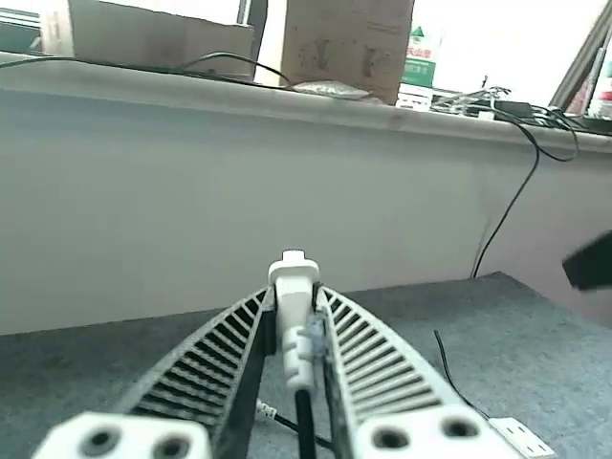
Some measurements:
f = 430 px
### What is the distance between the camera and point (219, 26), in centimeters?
42.4

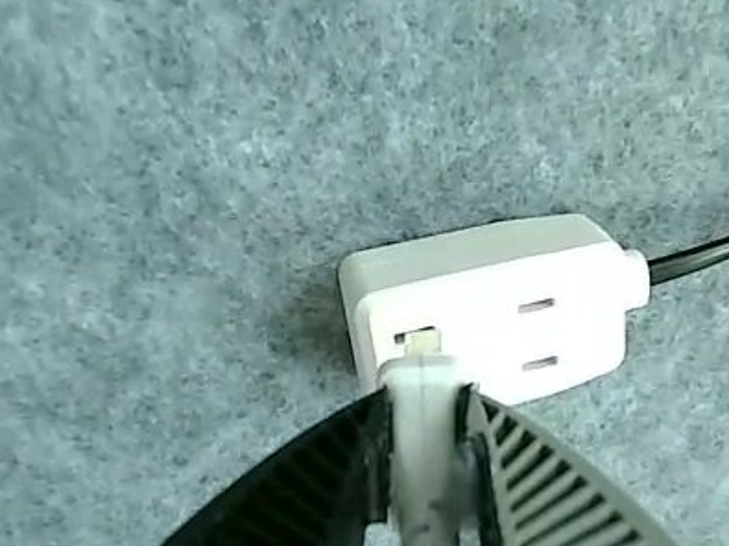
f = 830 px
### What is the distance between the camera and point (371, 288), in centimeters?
14.0

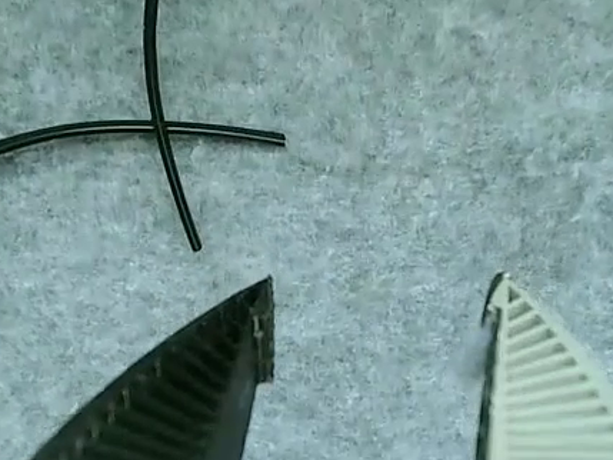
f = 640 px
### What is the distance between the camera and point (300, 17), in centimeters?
19.5

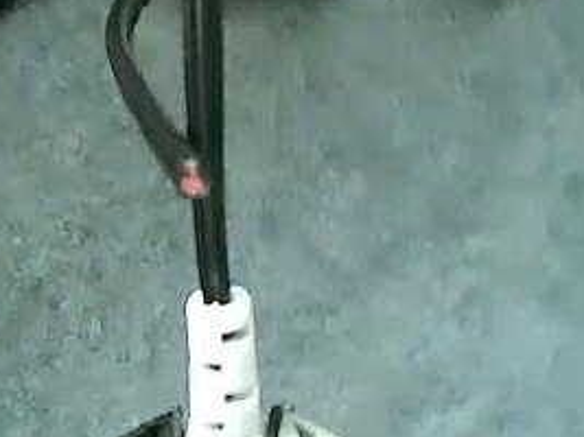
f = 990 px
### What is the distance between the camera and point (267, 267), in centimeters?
25.6

